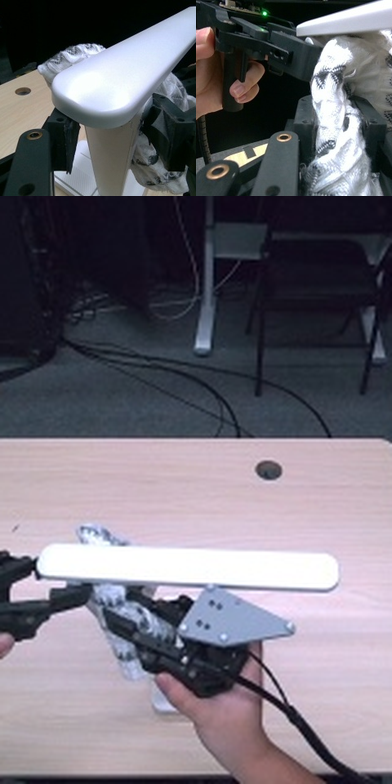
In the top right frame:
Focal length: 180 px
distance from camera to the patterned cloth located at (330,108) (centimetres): 8
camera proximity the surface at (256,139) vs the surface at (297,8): surface at (297,8)
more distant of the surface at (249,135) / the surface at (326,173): surface at (249,135)
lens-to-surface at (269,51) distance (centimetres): 12
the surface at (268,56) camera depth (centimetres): 13
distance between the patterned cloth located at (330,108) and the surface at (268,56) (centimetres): 7
